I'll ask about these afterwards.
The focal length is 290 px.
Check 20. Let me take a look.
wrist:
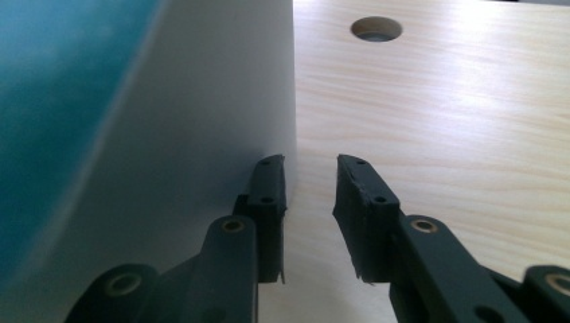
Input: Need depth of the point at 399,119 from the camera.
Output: 0.209 m
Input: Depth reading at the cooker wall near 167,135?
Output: 0.070 m
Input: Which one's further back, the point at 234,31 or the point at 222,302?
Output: the point at 234,31
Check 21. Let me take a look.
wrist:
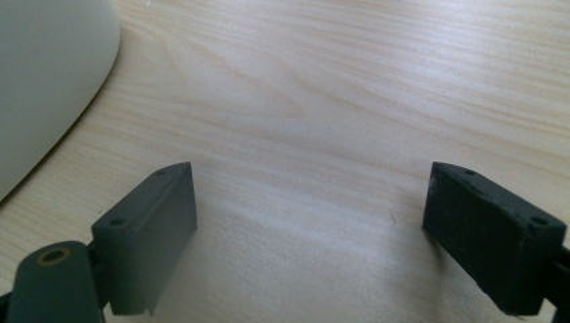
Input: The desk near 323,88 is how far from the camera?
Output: 0.149 m
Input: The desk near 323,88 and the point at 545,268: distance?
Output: 0.112 m
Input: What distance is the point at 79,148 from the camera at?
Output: 0.143 m
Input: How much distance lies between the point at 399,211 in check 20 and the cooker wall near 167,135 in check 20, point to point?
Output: 0.061 m
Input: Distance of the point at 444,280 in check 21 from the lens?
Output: 0.107 m
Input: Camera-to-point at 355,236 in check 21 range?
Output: 0.116 m
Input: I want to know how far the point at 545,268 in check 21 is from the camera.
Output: 0.061 m
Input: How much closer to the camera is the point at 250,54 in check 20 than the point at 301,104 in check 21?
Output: 0.053 m
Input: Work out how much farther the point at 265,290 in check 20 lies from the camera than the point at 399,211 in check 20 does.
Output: 0.069 m
